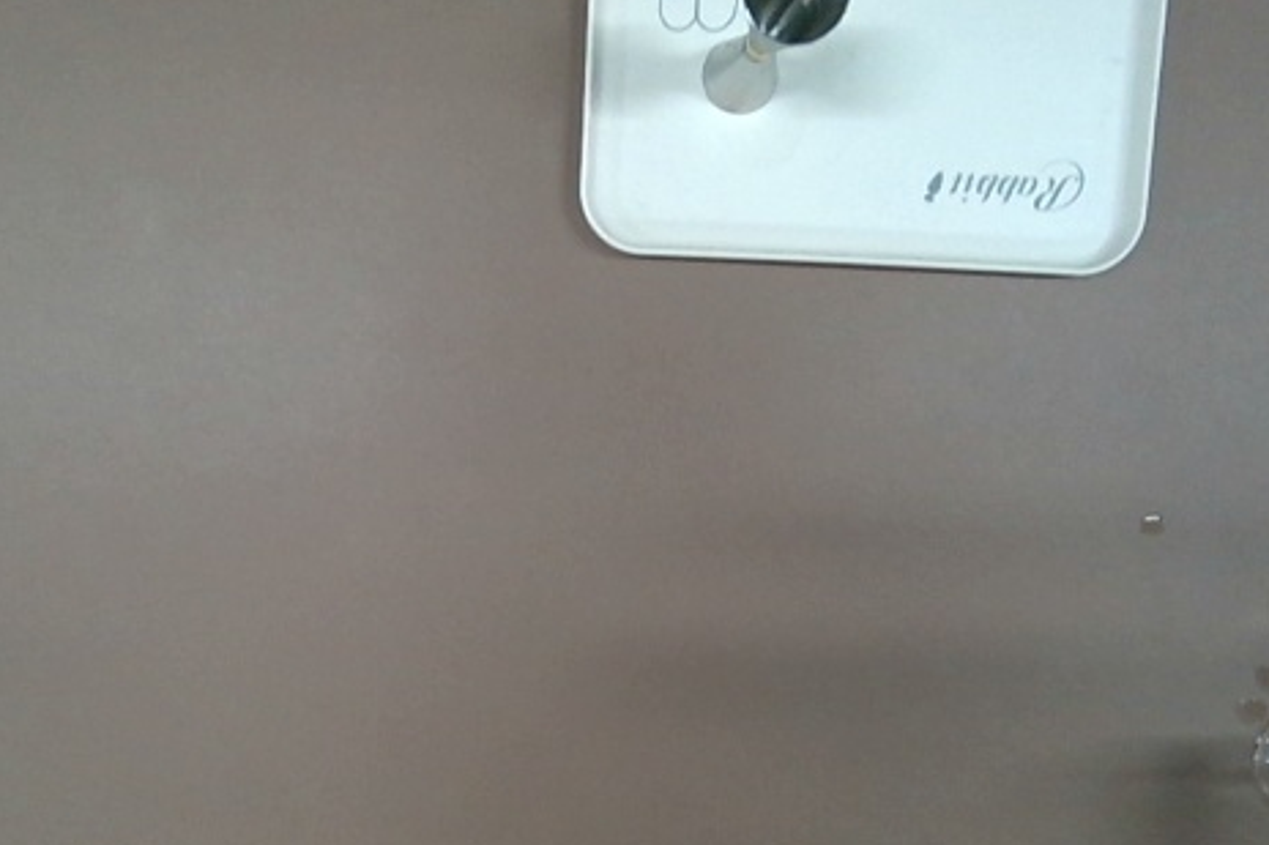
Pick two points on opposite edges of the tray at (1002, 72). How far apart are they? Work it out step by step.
True size ≈ 31.3 cm
Edges: (586, 42), (1160, 68)
Apparent size = √((1160 - 586)² + (68 - 42)²) = 575 px
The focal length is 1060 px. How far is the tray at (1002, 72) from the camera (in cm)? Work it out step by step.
Depth = focal length × true size / apparent size = 1060 × 31.3 / 575 = 57.7 cm
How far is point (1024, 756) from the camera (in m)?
0.614
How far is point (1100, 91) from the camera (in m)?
0.574
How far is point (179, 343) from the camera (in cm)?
58.9
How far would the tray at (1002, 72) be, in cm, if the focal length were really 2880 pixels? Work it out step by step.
Depth = focal length × true size / apparent size = 2880 × 31.3 / 575 = 156.8 cm
